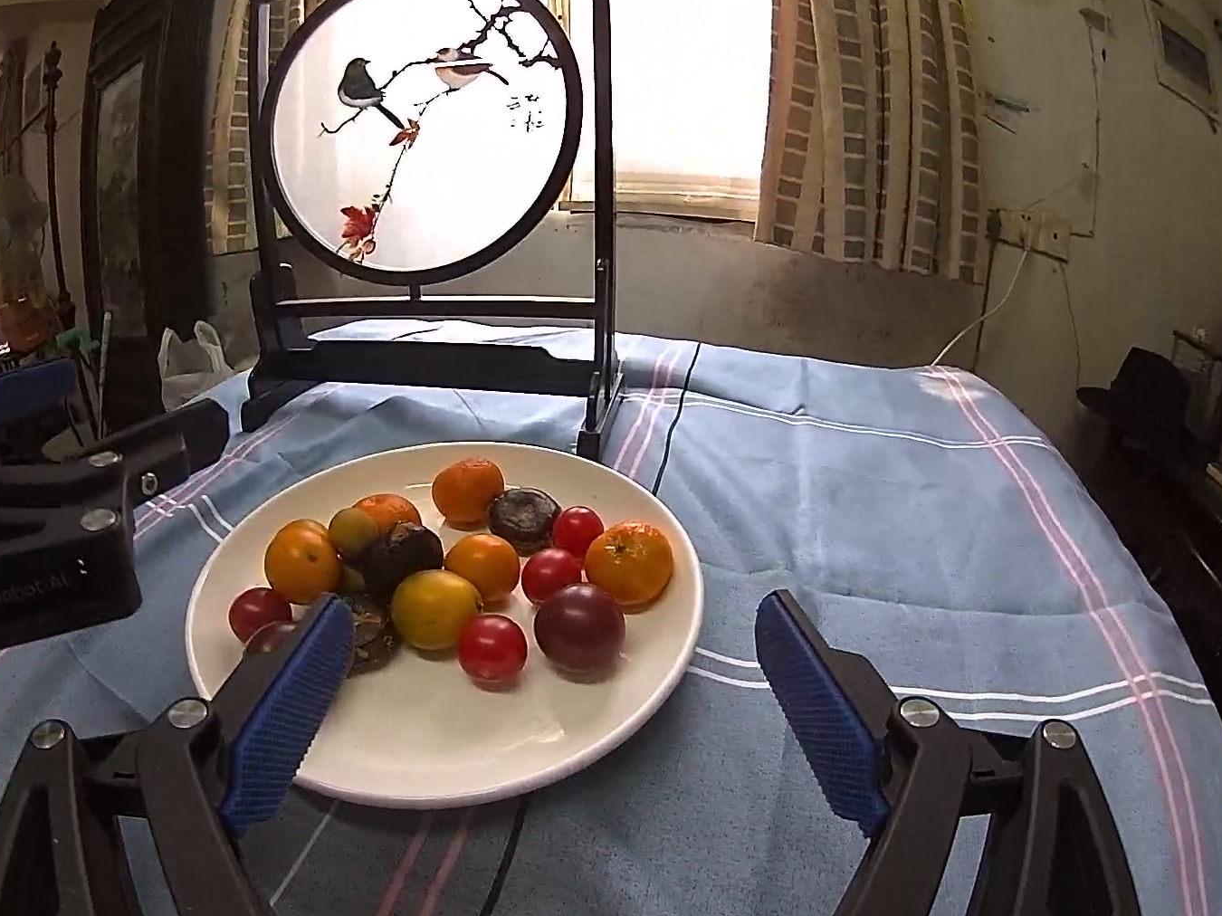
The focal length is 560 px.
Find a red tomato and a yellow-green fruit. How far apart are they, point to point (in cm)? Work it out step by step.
Red tomato: at (490, 645), depth ~ 22.0 cm
Yellow-green fruit: at (434, 605), depth ~ 23.3 cm
Difference in the image plane ~ 2.9 cm
Depth difference = 23.3 - 22.0 = 1.3 cm
Total distance = sqrt(difference in the image plane**2 + depth difference**2) = sqrt(2.9**2 + 1.3**2) = 3.2 cm
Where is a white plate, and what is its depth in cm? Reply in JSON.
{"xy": [409, 735], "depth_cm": 20.2}
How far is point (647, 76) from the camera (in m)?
0.95
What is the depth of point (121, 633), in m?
0.24
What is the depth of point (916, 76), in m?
0.62
